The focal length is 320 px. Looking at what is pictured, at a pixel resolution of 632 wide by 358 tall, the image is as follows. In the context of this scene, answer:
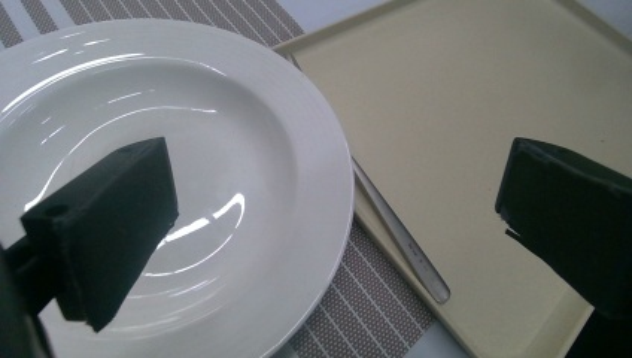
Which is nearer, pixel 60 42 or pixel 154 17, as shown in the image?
pixel 60 42

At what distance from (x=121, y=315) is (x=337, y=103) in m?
0.18

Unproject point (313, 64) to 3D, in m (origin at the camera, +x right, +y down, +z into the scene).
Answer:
(-0.001, -0.090, 0.256)

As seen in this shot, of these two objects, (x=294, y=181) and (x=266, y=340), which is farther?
(x=294, y=181)

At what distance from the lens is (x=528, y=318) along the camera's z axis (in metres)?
0.20

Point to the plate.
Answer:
(246, 120)

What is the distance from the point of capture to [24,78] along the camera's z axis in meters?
0.18

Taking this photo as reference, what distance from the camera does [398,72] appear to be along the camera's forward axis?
262 millimetres

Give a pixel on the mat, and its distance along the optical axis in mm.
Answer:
(358, 318), 178 mm

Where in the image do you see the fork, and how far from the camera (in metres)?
(403,239), 0.201 metres

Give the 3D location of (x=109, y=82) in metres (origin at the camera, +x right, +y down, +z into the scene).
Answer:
(-0.125, -0.058, 0.195)

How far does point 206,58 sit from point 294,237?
0.13 meters

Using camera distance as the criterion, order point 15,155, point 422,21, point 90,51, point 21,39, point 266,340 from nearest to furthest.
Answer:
point 266,340, point 15,155, point 90,51, point 21,39, point 422,21

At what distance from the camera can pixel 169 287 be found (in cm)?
16.3

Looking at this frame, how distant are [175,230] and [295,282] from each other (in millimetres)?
75

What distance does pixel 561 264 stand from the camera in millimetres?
71

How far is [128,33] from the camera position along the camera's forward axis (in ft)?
0.66

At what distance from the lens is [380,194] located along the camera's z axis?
8.24 inches

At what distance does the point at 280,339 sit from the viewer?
0.14 metres

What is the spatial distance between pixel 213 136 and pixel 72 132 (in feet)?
0.26

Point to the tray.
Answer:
(477, 112)
